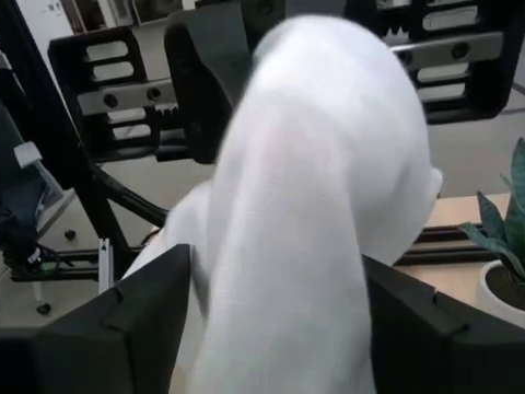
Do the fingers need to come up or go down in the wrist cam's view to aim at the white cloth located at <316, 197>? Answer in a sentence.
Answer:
The gripper, to aim squarely at the white cloth located at <316, 197>, must move in the image up.
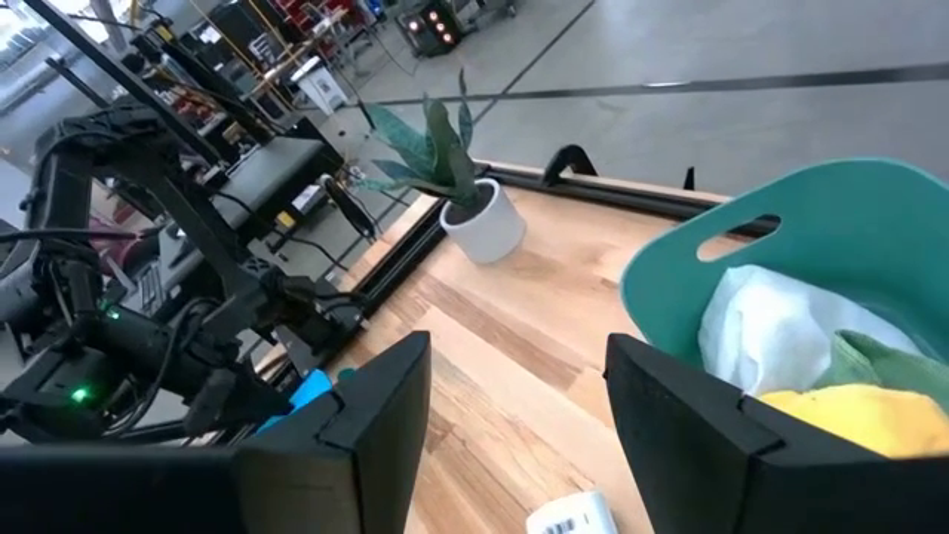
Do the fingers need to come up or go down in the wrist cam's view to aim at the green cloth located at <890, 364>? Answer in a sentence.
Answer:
The gripper, to aim squarely at the green cloth located at <890, 364>, must move in the image down.
